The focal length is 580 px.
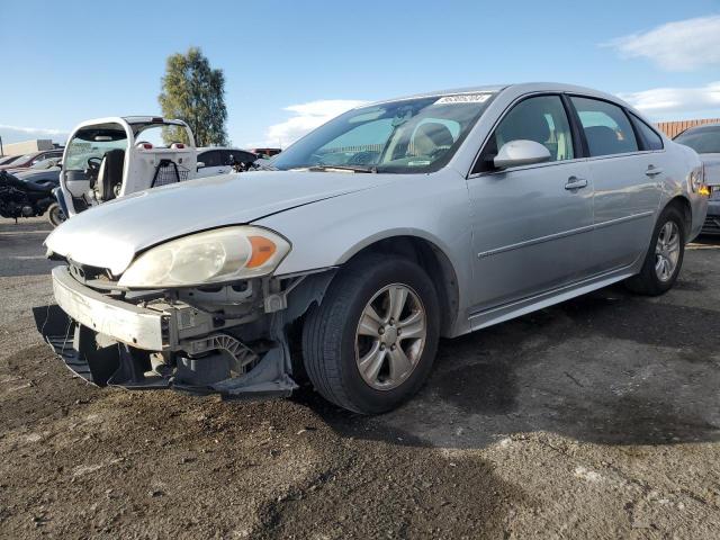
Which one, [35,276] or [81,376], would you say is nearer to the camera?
[81,376]

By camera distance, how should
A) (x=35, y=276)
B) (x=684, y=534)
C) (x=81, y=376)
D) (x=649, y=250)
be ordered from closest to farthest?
(x=684, y=534), (x=81, y=376), (x=649, y=250), (x=35, y=276)

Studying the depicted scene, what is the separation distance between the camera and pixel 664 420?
8.50 feet

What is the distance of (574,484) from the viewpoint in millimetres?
2113

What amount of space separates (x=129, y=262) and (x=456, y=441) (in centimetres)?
153

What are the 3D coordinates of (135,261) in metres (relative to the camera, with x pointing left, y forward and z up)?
(0.88, 2.27, 0.03)

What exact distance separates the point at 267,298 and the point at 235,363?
31 cm

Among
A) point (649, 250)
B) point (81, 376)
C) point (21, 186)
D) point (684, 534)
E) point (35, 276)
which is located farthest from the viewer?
point (21, 186)

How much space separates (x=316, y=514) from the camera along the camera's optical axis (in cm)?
198

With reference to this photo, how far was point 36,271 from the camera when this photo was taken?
7023mm

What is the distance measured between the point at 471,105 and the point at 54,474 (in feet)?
9.01

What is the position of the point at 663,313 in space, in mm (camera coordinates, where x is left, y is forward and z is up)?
(-2208, 4215, -315)

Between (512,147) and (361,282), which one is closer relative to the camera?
(361,282)

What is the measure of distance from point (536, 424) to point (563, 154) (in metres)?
1.82

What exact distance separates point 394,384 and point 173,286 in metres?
1.11

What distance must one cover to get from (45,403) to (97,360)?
0.75 meters

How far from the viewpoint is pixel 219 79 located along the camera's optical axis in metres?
47.6

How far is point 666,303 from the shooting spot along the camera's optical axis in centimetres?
448

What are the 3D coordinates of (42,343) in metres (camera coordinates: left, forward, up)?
(2.19, 3.99, -0.51)

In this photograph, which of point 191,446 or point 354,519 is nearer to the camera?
point 354,519

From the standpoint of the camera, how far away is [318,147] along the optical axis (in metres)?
3.68

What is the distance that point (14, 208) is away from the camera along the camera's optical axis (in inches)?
475

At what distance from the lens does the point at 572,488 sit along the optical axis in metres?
2.09
